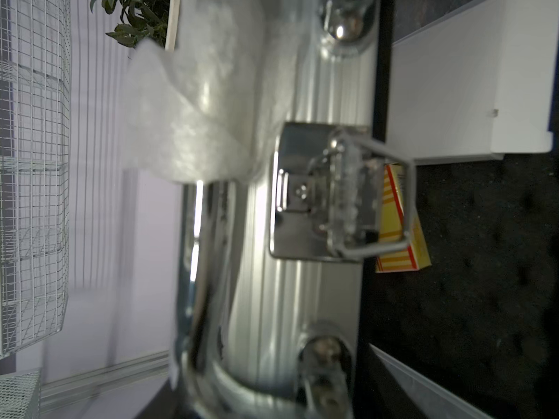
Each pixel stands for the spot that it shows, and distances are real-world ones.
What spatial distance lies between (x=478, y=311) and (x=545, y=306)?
0.030 metres

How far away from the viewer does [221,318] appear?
0.064 m

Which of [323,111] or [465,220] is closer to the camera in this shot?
[323,111]

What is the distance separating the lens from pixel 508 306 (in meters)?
0.136

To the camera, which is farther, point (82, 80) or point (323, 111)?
point (82, 80)

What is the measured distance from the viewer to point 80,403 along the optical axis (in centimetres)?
48.6

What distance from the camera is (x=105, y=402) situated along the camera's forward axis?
496mm

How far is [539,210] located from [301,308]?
0.488ft

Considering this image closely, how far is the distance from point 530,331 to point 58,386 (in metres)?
0.738

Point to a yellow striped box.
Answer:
[399, 233]

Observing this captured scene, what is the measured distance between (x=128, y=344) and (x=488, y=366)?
26.02 inches

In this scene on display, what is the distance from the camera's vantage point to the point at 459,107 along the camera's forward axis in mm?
157

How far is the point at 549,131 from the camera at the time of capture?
0.409ft

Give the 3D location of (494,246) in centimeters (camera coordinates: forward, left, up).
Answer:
(14.2, -12.7, -2.0)

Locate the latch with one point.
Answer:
(322,192)

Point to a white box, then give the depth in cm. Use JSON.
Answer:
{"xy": [463, 91], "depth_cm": 15.6}

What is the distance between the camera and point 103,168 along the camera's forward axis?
457mm

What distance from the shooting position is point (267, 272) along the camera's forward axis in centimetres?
6.4

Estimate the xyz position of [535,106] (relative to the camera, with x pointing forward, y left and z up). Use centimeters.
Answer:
(12.9, -13.8, 5.2)
